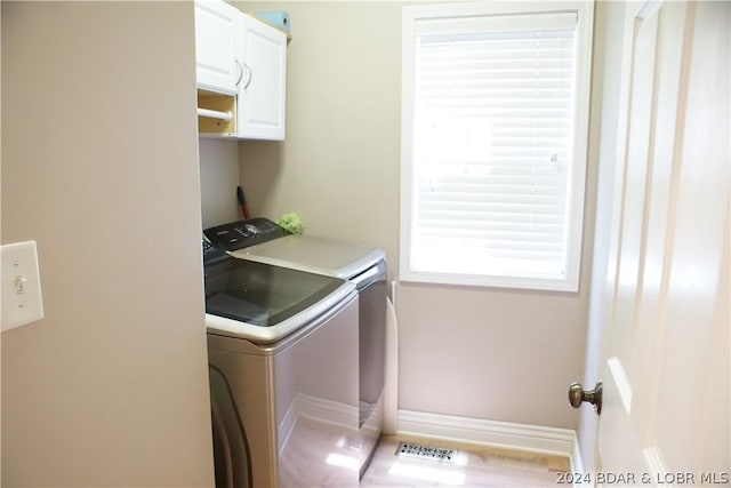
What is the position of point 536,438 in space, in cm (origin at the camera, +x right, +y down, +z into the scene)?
(84, 96, 266)

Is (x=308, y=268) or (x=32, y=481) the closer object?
(x=32, y=481)

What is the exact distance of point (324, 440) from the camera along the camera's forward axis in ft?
5.99

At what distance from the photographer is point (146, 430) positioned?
38.9 inches

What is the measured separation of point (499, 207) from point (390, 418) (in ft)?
3.98

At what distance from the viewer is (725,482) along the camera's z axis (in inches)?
20.3

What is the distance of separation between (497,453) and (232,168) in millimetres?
1964

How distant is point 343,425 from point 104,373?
1.26 metres

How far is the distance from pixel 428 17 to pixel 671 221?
2.04 metres

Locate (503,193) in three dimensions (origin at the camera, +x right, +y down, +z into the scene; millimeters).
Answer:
(656, -240, 2564)

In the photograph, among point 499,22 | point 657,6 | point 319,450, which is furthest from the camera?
point 499,22

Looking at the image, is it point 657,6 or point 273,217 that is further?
point 273,217

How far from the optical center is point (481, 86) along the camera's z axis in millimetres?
2518

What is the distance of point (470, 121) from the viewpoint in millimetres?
2561

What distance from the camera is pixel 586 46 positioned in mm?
2316

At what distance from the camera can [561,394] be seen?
8.55 ft

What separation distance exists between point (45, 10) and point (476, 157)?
2.08 m

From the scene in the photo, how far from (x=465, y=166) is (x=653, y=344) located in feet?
6.24

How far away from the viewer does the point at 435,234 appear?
8.81ft

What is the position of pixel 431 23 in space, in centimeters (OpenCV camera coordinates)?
(30, -102, 248)

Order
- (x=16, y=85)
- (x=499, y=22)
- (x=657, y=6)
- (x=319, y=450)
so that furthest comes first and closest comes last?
(x=499, y=22) → (x=319, y=450) → (x=657, y=6) → (x=16, y=85)

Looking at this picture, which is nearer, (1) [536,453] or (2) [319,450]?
(2) [319,450]

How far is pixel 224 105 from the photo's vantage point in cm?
228
